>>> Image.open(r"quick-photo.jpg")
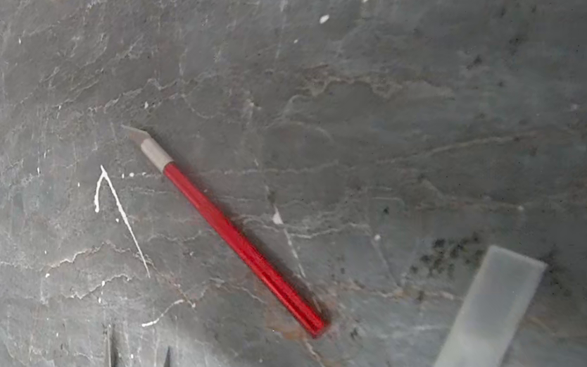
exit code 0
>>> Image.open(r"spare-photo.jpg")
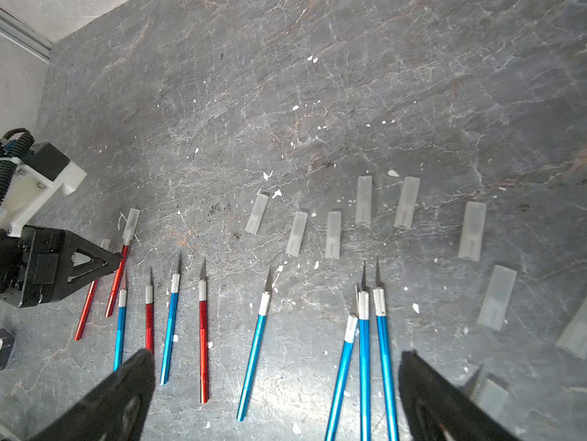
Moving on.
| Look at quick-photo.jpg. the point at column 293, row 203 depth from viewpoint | 187 mm. |
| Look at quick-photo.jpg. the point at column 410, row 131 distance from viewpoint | 169 mm. |
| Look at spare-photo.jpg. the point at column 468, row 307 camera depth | 190 mm. |
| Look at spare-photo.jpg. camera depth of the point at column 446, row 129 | 214 mm. |
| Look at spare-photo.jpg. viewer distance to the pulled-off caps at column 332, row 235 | 226 mm. |
